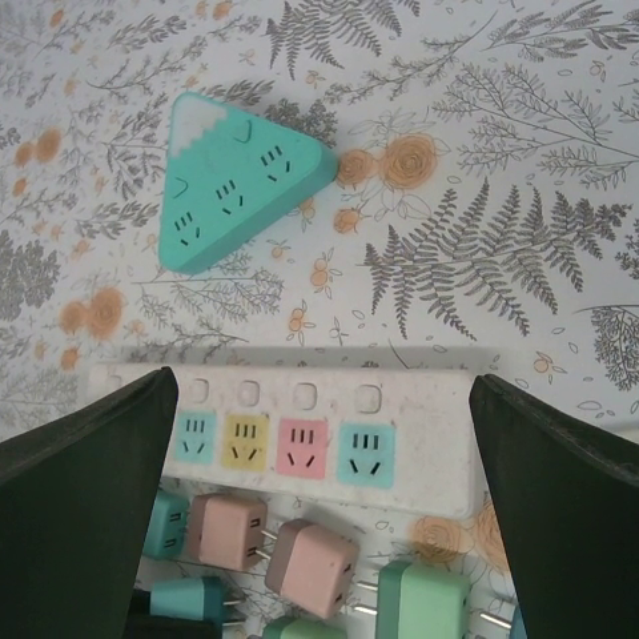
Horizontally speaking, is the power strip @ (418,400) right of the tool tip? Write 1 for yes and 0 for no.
1

